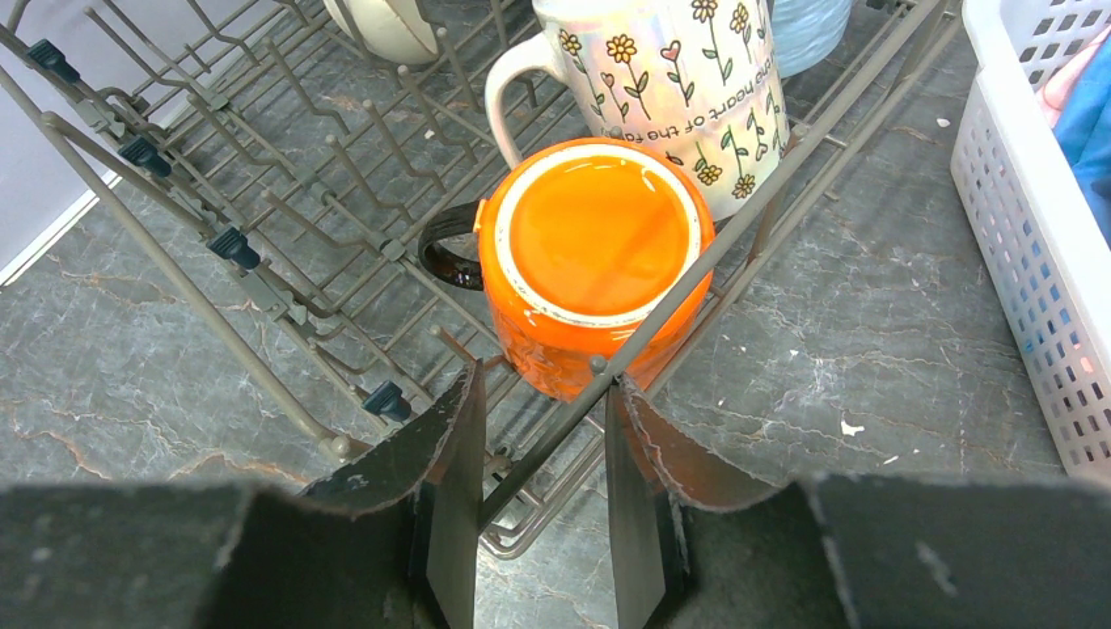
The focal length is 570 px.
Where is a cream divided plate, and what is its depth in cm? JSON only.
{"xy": [395, 32], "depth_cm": 33.3}
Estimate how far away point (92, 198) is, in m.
0.411
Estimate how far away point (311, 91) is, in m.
0.425
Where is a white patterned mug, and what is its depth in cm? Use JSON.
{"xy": [660, 62], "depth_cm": 21.4}
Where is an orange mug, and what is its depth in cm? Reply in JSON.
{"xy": [591, 226], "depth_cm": 20.1}
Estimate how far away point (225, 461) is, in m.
0.322
